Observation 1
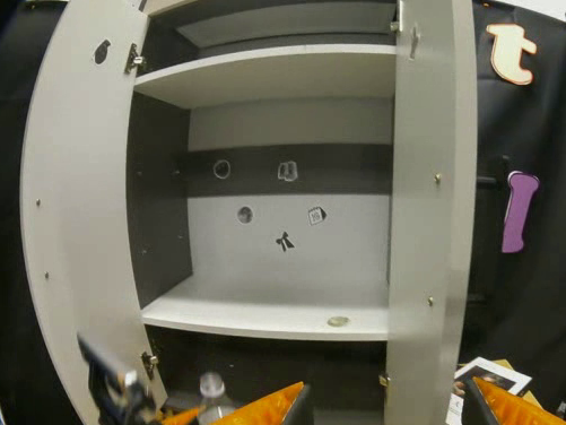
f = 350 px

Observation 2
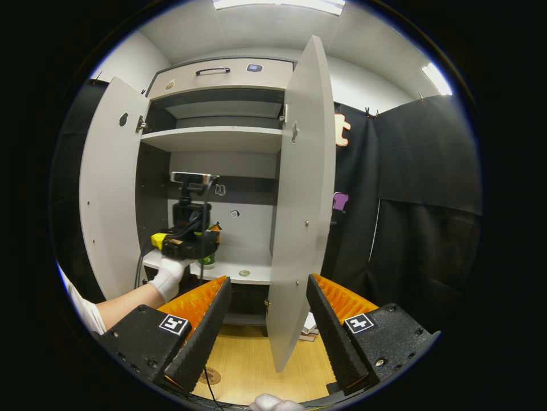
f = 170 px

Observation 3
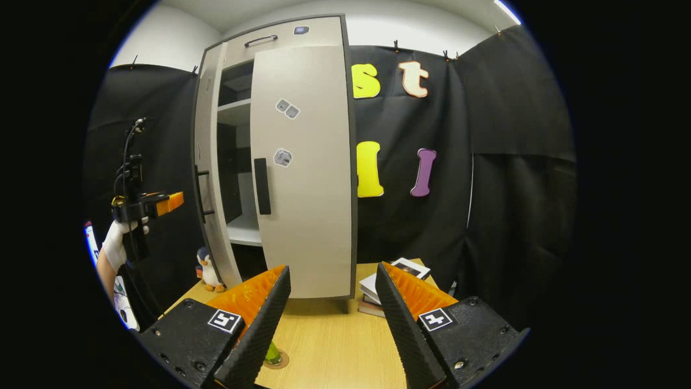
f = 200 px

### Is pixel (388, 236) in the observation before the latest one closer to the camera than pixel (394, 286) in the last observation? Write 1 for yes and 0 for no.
0

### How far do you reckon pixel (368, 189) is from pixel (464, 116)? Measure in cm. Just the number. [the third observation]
79.2

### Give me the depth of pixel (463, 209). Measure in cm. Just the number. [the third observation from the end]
18.5

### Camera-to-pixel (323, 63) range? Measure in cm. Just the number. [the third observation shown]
39.7

